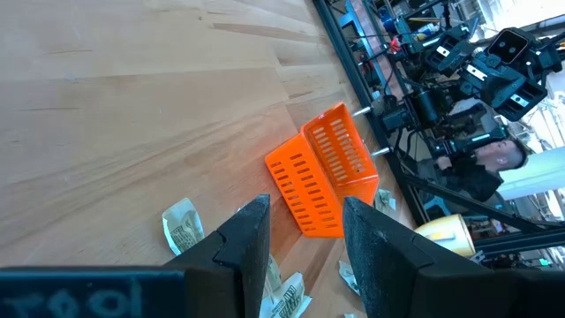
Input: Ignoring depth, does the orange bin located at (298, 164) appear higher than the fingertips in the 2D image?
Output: Yes.
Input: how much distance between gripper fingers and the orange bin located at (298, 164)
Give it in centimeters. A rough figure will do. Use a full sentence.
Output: The gap from the gripper tips to the orange bin located at (298, 164) is around 14 centimeters.
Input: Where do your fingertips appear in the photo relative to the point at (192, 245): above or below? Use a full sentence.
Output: The fingertips appear above the point at (192, 245) in the photo.
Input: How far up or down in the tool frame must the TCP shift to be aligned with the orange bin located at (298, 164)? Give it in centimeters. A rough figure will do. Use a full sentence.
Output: The TCP, moving up or down in the end effector's frame to center on the orange bin located at (298, 164), needs to go 3 centimeters down.
